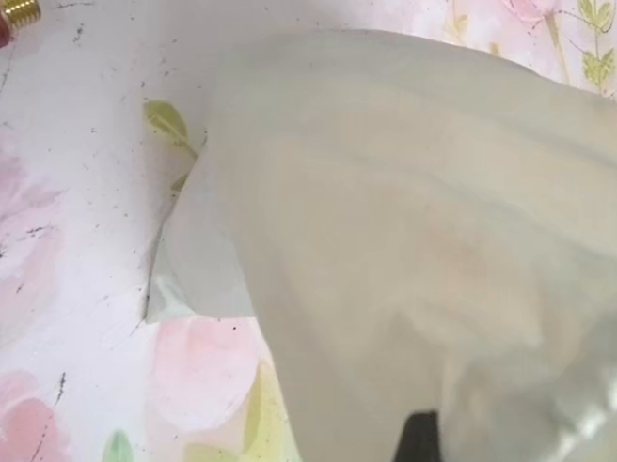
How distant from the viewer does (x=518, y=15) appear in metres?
0.453

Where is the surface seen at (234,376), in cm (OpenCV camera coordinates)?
(-3.3, 6.7, 36.8)

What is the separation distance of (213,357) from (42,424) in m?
0.075

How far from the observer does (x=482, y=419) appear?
8.9 cm

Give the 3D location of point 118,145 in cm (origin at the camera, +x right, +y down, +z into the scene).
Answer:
(-8.4, -4.0, 31.6)

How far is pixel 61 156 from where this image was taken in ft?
1.004

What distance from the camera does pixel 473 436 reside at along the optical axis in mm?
87

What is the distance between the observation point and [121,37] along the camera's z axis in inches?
12.16

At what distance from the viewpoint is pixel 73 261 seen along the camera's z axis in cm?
31.6

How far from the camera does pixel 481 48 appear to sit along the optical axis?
0.435 metres

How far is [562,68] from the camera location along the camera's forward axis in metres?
0.489

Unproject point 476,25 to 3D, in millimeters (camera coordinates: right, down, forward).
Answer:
(120, -138, 429)

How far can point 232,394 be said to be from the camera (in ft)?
1.209

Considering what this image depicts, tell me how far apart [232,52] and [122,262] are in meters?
0.108

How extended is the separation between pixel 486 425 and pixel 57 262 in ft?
0.850
